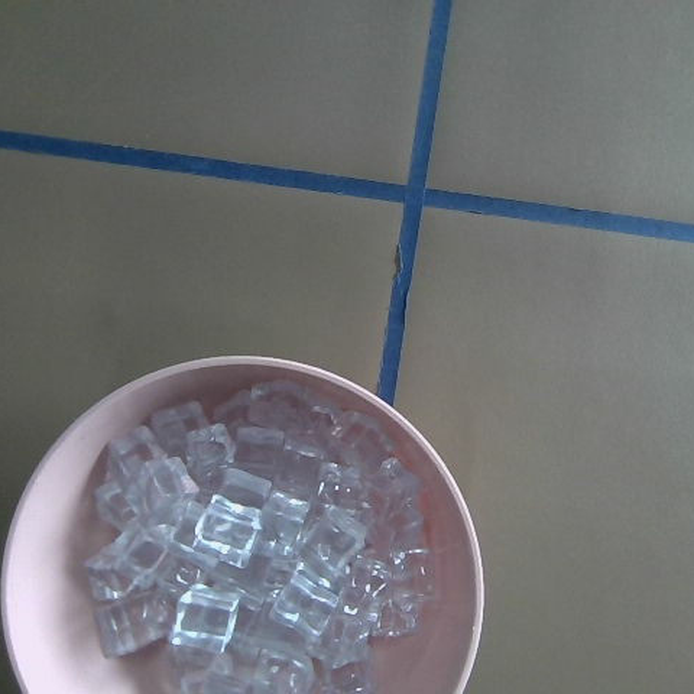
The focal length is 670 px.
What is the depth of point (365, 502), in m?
0.328
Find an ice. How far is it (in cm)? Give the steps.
Pixel: (207, 610)
Edge pixels: (177, 612), (233, 625)
Size in pixels = sqrt((233 - 177)^2 + (625 - 612)^2) = 57 px
Real size: about 2.8 cm
Depth = focal length * real size / size in pixels = 670 * 2.8 / 57 = 32.9 cm
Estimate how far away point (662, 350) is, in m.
0.377
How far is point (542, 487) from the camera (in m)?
0.378
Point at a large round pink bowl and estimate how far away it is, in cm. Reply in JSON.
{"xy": [57, 531], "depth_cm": 30.8}
